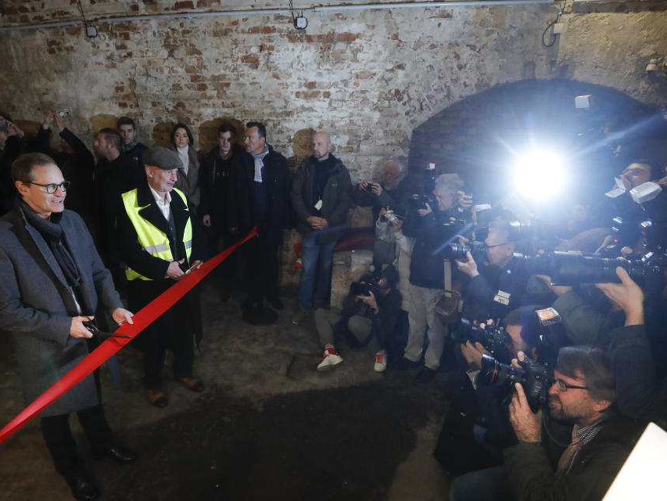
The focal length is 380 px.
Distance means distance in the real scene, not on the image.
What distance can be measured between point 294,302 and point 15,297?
311 cm

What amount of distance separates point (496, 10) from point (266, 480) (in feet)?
15.7

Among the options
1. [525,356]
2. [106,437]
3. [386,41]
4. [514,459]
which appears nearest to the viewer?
[514,459]

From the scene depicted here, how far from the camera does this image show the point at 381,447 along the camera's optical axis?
288 cm

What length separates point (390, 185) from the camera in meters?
4.36

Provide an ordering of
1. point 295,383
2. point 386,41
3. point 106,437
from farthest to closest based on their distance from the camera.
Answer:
point 386,41
point 295,383
point 106,437

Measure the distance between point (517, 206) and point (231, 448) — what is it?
306 centimetres

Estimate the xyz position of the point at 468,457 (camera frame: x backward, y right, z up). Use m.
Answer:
(-2.45, 0.89, -1.35)

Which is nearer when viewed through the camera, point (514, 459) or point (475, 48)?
point (514, 459)

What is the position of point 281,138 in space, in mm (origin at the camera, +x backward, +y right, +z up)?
(-4731, -651, 1390)

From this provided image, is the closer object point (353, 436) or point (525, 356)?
point (525, 356)

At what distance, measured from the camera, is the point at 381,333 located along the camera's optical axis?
12.3ft

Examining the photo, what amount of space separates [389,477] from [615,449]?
1.57 m

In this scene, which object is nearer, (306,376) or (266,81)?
(306,376)

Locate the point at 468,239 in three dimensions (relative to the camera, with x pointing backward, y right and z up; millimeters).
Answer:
(-3027, 1094, 85)

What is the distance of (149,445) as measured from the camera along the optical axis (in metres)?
2.89

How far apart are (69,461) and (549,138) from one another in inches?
215

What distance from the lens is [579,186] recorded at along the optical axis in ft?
10.8

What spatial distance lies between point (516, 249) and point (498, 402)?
3.27ft

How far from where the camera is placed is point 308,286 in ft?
15.2

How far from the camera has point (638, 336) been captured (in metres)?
1.73

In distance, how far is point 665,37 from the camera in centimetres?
362
